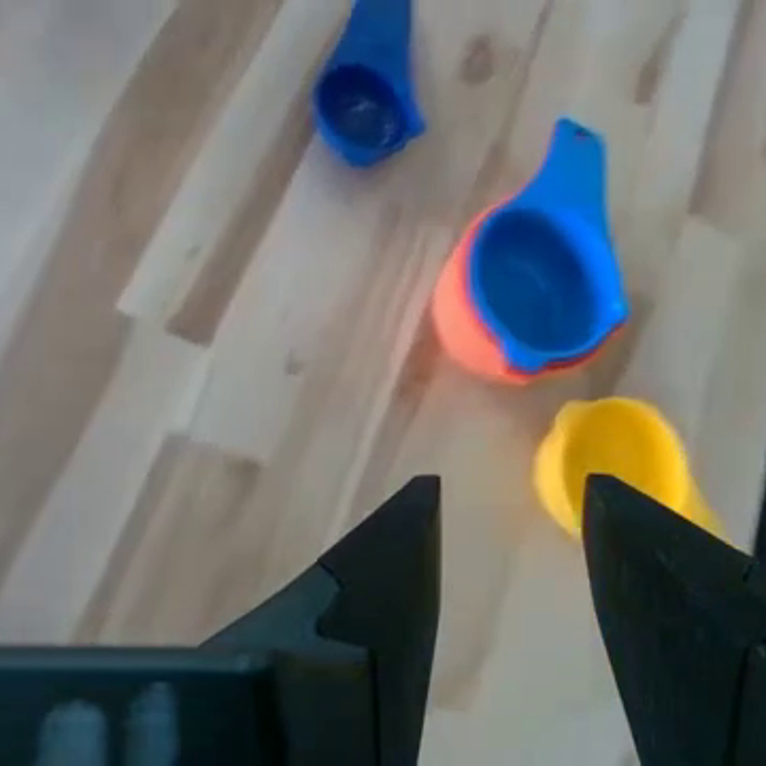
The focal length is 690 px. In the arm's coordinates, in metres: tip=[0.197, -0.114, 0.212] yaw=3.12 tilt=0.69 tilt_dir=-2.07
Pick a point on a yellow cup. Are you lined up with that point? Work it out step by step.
Yellow cup: pixel (611, 437)
Going straight down, the gripper lands at: (306, 548)
Gap right in the image: about 0.144 m
Gap up in the image: about 0.055 m
Image right, in the arm's axes = (cos(yaw), sin(yaw)) = (cos(3.12), sin(3.12)) = (-1.000, 0.022)
Image up, in the arm's axes = (-sin(yaw), cos(yaw)) = (-0.022, -1.000)
Move = gap right * image right + gap up * image up = 0.144 * (-1.000, 0.022) + 0.055 * (-0.022, -1.000) = (-0.145, -0.052) m
Target = tip + move = (0.197, -0.114) + (-0.145, -0.052) = (0.052, -0.166) m
Distance to move = sqrt((-0.145)^2 + (-0.052)^2) = 0.154 m
Lined up (within 0.02 m)? 0.154 >= 0.02, so no
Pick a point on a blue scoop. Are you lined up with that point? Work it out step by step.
Blue scoop: pixel (371, 120)
Going straight down, the gripper lands at: (306, 548)
Gap right in the image: about 0.020 m
Gap up in the image: about 0.220 m
Image right, in the arm's axes = (cos(yaw), sin(yaw)) = (cos(3.12), sin(3.12)) = (-1.000, 0.022)
Image up, in the arm's axes = (-sin(yaw), cos(yaw)) = (-0.022, -1.000)
Move = gap right * image right + gap up * image up = 0.020 * (-1.000, 0.022) + 0.220 * (-0.022, -1.000) = (-0.025, -0.220) m
Target = tip + move = (0.197, -0.114) + (-0.025, -0.220) = (0.172, -0.334) m
Distance to move = sqrt((-0.025)^2 + (-0.220)^2) = 0.221 m
Lined up (within 0.02 m)? 0.221 >= 0.02, so no
